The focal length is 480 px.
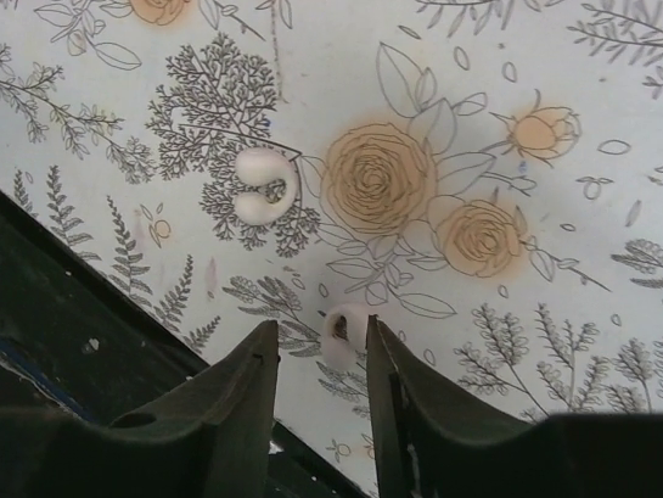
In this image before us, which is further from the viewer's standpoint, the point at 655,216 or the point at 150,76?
the point at 150,76

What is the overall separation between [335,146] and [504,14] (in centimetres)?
6.7

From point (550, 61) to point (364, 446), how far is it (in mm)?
157

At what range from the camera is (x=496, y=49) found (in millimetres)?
152

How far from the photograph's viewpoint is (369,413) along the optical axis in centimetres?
19.2

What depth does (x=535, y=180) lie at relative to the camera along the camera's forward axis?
157 mm

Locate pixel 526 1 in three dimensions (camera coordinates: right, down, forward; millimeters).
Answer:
(59, -74, 147)

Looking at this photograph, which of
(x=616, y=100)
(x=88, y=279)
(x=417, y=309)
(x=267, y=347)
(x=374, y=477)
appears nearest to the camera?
(x=267, y=347)

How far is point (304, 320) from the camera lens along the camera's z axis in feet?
0.624

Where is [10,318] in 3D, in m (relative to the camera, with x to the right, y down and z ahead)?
(-0.161, 0.035, 0.234)

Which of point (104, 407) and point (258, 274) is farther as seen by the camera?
point (104, 407)

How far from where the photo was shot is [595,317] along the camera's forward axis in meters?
0.162

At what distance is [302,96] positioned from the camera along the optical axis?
0.170 meters

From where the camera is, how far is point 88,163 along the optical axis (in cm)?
19.9

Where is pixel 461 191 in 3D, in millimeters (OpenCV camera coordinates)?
(44, -19, 164)

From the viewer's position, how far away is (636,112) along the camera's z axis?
146 mm

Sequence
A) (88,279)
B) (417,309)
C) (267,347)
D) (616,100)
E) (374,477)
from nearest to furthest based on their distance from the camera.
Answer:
(267,347)
(616,100)
(417,309)
(374,477)
(88,279)

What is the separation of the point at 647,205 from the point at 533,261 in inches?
1.48

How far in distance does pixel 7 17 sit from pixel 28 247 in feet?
0.321

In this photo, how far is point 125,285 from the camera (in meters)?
0.209

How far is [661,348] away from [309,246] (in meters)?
0.126

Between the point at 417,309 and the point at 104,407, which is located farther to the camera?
the point at 104,407

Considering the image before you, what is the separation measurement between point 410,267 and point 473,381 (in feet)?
0.164
